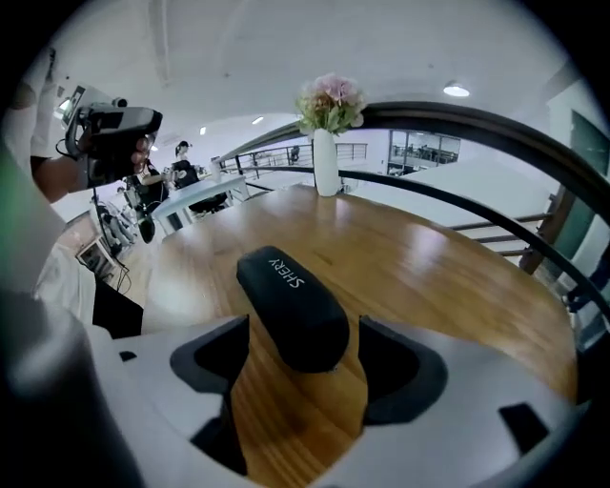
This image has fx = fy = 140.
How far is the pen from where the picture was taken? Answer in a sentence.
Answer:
I can't answer that: there isn't a pen in the photo.
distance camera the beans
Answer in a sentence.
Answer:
I'd need a view that shows the beans, and this one doesn't.
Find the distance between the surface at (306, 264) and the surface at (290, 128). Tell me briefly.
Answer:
73 cm or so.
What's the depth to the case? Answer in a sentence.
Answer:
It's about 12 cm away.
